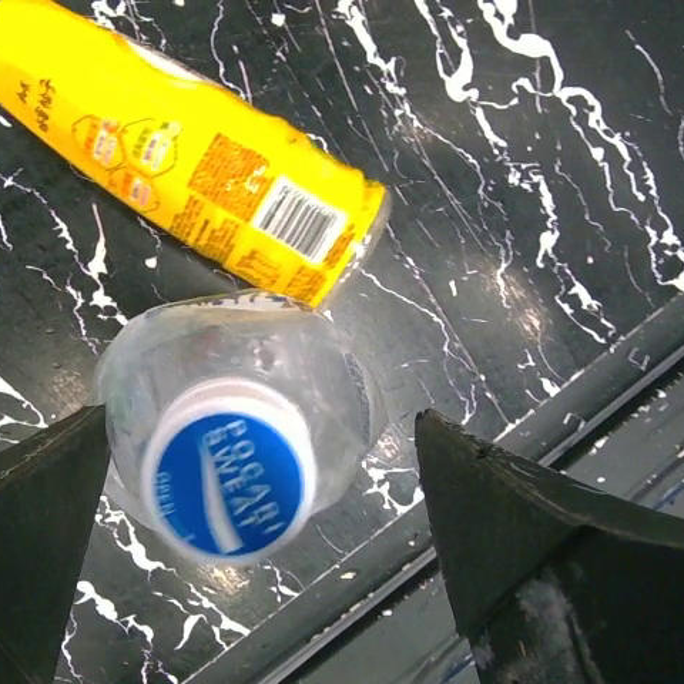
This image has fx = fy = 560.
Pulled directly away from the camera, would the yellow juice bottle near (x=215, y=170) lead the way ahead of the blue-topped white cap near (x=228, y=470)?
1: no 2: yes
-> 2
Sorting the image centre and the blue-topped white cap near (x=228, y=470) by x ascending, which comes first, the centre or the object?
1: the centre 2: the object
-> 2
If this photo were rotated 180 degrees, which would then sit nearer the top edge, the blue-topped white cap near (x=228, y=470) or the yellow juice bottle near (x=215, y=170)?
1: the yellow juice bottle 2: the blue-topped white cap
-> 2
